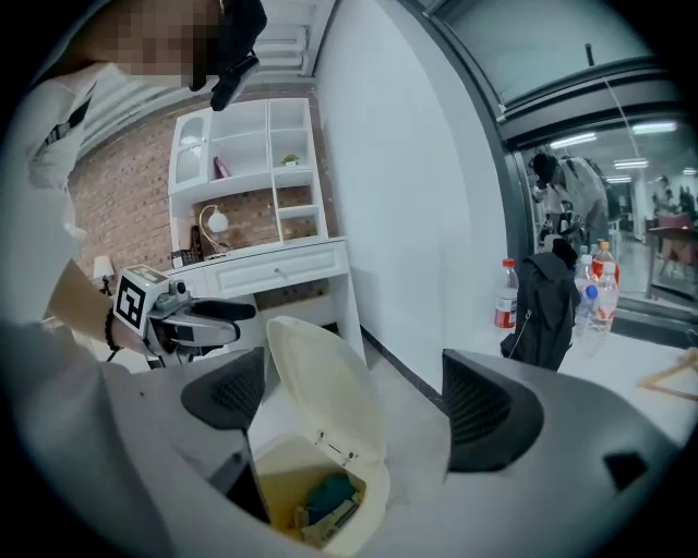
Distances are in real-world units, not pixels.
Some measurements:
Pixel x=443, y=253 lies at a distance from pixel x=399, y=367 of about 67.8 cm.
Of pixel x=466, y=168 and pixel x=257, y=308, the one farther from the camera is pixel x=257, y=308.
The picture puts pixel x=443, y=253 at a depth of 44.1 cm.
A straight line from pixel x=466, y=168 to pixel x=480, y=223 would be 14.7 cm long.
Comparing pixel x=399, y=367 and pixel x=480, y=223, the more distant object is pixel x=399, y=367.
